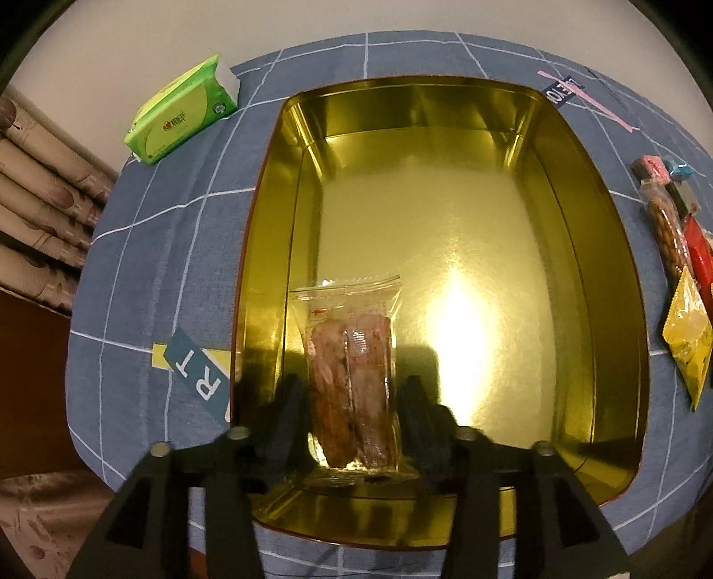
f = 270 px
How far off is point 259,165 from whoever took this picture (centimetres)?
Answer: 18.8 centimetres.
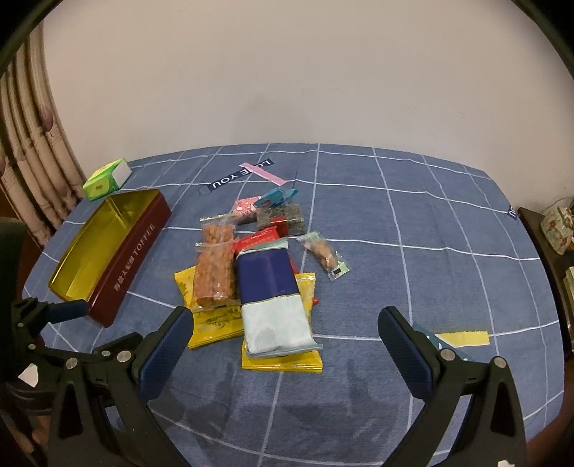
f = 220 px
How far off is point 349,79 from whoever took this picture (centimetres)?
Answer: 35.2 centimetres.
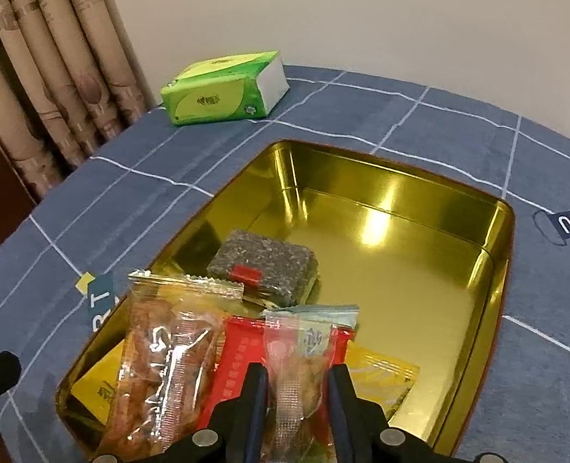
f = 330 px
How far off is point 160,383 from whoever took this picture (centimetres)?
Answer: 12.3 centimetres.
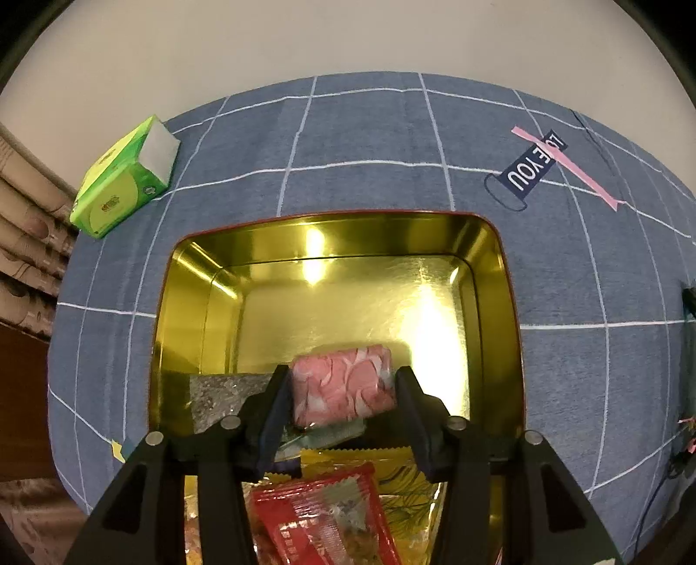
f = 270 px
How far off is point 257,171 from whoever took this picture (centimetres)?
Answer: 20.2 centimetres.
